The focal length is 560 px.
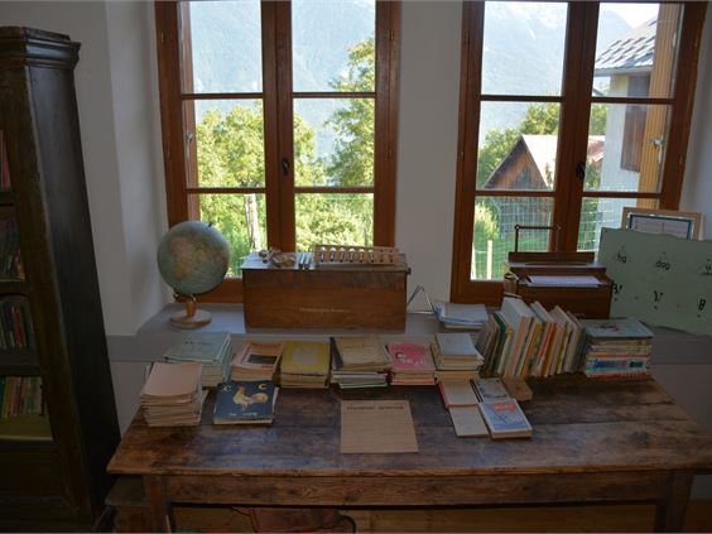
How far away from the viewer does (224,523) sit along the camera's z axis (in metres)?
2.36

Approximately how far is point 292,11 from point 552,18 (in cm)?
115

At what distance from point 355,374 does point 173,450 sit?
27.2 inches

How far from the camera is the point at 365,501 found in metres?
1.72

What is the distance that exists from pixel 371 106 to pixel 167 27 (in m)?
0.98

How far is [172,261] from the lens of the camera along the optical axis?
230 cm

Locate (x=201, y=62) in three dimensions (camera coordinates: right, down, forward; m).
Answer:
(-0.71, -0.93, 2.52)

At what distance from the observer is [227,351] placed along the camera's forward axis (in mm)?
2153

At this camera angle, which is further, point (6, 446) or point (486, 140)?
point (486, 140)

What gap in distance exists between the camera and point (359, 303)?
7.69 ft

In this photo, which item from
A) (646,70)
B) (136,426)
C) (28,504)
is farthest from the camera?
(646,70)

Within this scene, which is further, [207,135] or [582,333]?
[207,135]

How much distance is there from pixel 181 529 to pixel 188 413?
856mm

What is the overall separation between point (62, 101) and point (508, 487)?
6.68ft

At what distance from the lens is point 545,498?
1744 millimetres

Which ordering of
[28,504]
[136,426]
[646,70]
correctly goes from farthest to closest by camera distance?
[646,70] > [28,504] > [136,426]

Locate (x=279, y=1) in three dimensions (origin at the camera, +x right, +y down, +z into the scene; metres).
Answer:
(-0.33, -1.16, 2.42)

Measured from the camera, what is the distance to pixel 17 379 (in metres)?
2.15

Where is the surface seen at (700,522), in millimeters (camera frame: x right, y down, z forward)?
(1489, 1105, 2456)

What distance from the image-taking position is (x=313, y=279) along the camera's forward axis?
2.31m

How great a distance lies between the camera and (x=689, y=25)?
251 cm

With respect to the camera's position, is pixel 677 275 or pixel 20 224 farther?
pixel 677 275

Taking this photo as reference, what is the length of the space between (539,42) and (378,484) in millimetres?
1996
